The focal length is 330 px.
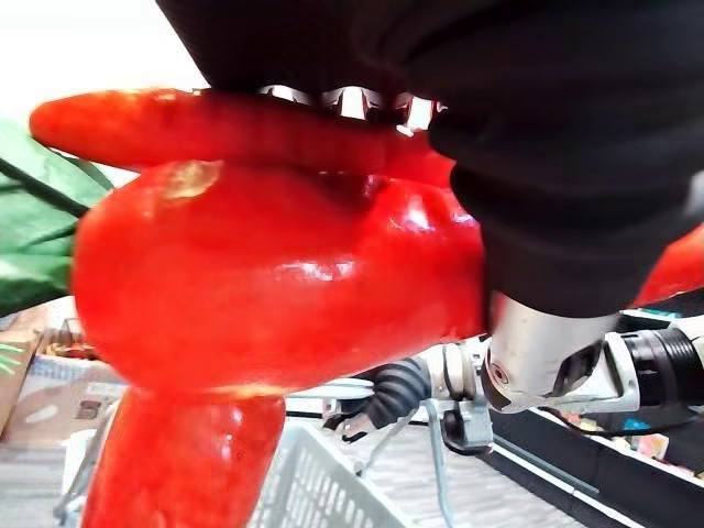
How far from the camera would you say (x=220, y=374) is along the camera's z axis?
0.073 metres

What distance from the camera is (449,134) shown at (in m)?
0.062

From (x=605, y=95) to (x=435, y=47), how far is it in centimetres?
2.5

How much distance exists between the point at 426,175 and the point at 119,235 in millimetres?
74

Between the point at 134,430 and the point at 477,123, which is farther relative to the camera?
the point at 134,430

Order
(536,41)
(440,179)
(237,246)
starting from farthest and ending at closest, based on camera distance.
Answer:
(440,179) → (237,246) → (536,41)

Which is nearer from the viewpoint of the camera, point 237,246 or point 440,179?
point 237,246

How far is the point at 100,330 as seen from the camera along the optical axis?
0.066m

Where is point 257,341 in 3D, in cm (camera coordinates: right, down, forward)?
(-2.2, 1.4, 7.1)

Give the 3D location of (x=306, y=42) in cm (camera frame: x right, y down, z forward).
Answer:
(-1.1, -4.6, 6.7)

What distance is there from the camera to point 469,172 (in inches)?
2.78

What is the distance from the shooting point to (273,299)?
0.228 ft

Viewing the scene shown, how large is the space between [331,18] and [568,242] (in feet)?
0.202

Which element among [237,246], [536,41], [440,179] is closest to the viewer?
[536,41]

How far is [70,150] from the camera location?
78mm

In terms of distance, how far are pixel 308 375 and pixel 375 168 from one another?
5.6 cm

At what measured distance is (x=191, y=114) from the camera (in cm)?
7.3

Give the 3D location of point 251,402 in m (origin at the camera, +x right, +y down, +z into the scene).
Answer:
(-0.029, 0.034, 0.088)

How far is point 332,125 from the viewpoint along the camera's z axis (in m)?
0.082

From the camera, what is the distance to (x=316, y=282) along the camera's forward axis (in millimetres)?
72

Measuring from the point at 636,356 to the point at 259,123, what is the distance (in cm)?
30.7

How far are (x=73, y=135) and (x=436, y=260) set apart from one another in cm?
9.0

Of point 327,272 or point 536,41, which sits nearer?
point 536,41
